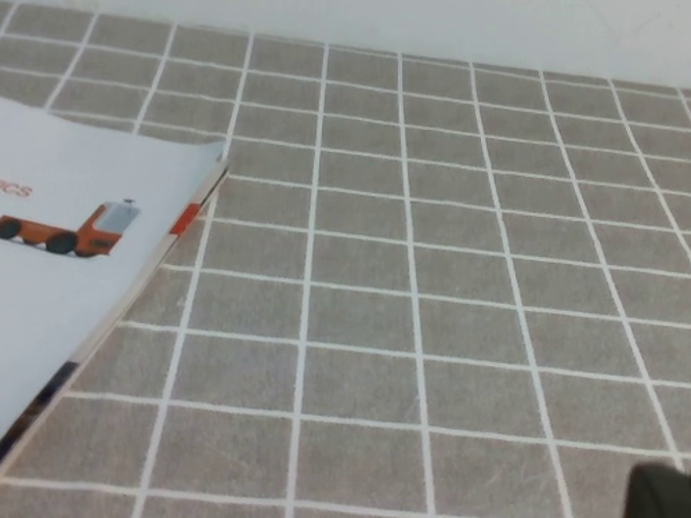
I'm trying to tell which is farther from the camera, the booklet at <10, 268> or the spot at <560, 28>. The spot at <560, 28>
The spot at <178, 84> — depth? Around 48.9 cm
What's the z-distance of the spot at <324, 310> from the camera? Around 35.5 cm
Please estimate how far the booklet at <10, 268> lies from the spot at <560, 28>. Around 37.8 cm
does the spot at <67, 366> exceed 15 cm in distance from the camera Yes
